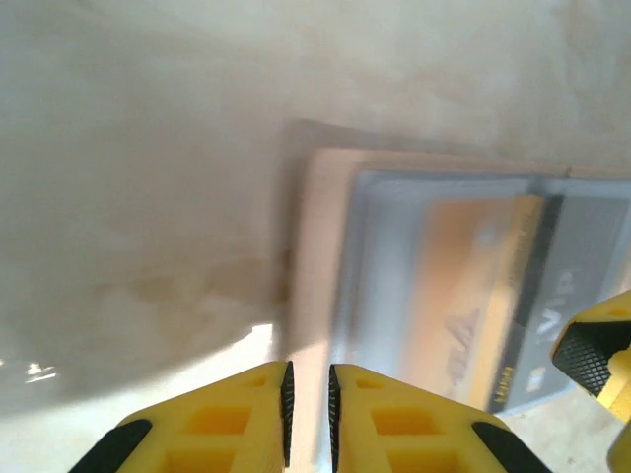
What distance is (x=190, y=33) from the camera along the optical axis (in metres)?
0.078

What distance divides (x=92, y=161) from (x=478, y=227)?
0.363ft

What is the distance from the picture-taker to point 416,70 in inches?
4.01

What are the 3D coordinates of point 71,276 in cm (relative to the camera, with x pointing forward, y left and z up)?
(8.2, 5.0, -0.8)

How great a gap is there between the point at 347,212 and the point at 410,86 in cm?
3.7

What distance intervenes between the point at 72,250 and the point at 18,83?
0.033 metres

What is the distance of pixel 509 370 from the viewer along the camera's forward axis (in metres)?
0.153

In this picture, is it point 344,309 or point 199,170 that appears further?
point 344,309

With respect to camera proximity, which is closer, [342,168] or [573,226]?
[342,168]

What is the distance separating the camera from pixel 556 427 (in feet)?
0.646

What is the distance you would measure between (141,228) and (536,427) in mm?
204

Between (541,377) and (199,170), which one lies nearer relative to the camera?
(199,170)

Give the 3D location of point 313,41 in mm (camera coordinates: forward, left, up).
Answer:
(88, -1, 45)

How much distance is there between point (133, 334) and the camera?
3.58 inches

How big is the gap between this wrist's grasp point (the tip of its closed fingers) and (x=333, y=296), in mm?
26

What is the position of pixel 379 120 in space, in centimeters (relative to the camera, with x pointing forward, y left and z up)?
(10.2, -1.8, 3.1)

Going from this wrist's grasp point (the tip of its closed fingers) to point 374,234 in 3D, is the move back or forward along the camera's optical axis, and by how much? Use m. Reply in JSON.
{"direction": "forward", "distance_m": 0.018}

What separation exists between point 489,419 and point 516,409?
122 mm

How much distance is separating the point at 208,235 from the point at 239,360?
0.037 metres

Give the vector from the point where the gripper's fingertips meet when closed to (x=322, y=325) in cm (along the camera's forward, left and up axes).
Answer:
(2.0, -0.3, 0.9)

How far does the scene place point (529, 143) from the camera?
12.8cm

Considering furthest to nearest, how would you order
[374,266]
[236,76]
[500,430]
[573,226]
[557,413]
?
[557,413] > [573,226] > [374,266] > [236,76] > [500,430]

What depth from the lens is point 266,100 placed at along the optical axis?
0.088 metres

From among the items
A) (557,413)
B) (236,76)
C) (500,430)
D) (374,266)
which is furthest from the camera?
(557,413)

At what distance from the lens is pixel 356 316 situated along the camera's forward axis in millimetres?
117

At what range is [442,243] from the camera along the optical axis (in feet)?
0.398

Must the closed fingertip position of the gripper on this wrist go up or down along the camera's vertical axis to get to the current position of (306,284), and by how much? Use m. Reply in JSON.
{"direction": "up", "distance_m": 0.022}
